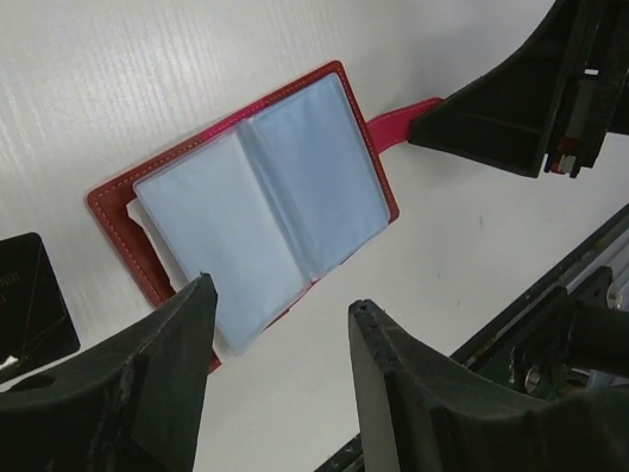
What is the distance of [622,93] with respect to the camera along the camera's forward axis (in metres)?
0.224

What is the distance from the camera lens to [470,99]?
0.867 ft

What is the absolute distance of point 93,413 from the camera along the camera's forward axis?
0.064 m

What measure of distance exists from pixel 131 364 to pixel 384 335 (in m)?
0.055

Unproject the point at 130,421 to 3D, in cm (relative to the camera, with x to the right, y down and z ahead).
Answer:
(-3.1, 3.1, 7.5)

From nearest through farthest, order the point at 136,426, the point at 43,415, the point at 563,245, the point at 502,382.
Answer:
the point at 43,415
the point at 136,426
the point at 502,382
the point at 563,245

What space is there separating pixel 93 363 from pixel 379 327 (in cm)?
6.4

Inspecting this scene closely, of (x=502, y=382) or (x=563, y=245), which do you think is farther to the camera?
(x=563, y=245)

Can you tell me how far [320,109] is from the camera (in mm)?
250

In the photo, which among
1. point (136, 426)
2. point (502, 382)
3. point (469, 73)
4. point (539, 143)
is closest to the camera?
point (136, 426)

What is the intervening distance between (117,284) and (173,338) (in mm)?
110

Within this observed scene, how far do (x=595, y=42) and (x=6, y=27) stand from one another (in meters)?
0.247

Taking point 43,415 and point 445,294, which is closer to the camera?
point 43,415

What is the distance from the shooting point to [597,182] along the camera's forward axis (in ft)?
1.652

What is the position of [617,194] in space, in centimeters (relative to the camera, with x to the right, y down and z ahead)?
(34.9, -4.8, 54.2)

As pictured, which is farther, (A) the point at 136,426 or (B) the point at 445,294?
(B) the point at 445,294

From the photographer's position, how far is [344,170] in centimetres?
26.2

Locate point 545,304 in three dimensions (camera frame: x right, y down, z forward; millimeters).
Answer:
(222, 67, 450)

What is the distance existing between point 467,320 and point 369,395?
0.957ft

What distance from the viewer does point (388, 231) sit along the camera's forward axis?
0.306 metres

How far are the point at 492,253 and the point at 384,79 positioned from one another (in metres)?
0.179

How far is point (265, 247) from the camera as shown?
23.4 centimetres

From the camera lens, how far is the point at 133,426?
77 mm
